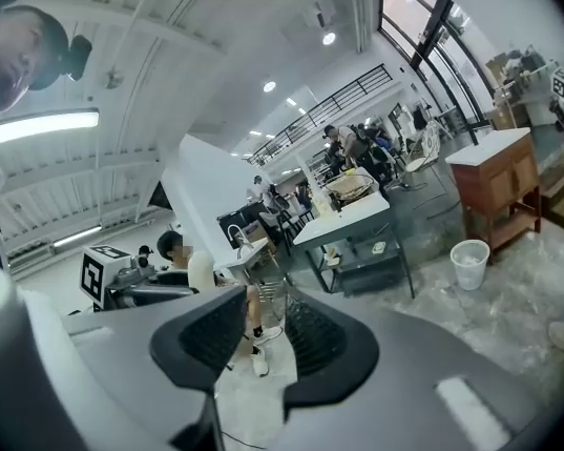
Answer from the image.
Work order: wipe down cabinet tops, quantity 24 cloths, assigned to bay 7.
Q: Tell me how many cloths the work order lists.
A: 24 cloths
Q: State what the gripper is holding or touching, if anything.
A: Nothing; its jaws are empty.
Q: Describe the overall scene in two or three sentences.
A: This is a large indoor workspace with white walls, a high ceiling with bright lights, and a railed upper level. Several people are around the room, among tables and assorted equipment. A brown wooden cabinet with a white top stands on the right.
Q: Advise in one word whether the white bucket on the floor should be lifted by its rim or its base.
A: Rim
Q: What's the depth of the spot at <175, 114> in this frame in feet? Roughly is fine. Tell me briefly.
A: It's about 5 ft away.
